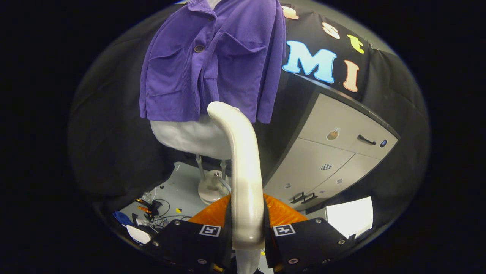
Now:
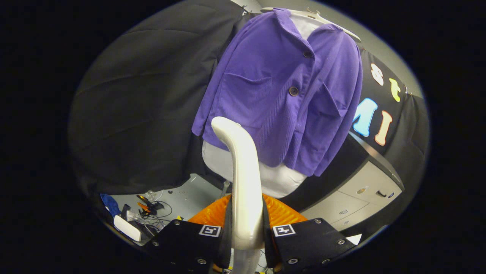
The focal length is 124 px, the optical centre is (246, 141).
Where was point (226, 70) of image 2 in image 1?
[149, 58]
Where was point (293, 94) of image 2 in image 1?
[199, 51]
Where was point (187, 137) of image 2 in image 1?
hidden
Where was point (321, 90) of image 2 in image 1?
[224, 37]
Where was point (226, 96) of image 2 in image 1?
[153, 76]
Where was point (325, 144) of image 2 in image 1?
[253, 83]
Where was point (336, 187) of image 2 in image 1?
[296, 131]
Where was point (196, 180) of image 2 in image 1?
[180, 168]
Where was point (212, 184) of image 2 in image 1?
[193, 166]
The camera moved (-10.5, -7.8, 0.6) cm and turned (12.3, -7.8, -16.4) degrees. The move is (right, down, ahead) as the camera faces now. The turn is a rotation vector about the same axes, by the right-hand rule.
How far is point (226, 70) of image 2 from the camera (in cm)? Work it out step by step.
Match in image 1: (149, 58)
Lens distortion: too large to triangulate
Depth ≈ 25.4 cm
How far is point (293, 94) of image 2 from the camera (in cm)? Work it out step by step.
Match in image 1: (199, 51)
Lens distortion: too large to triangulate
Depth ≈ 21.7 cm
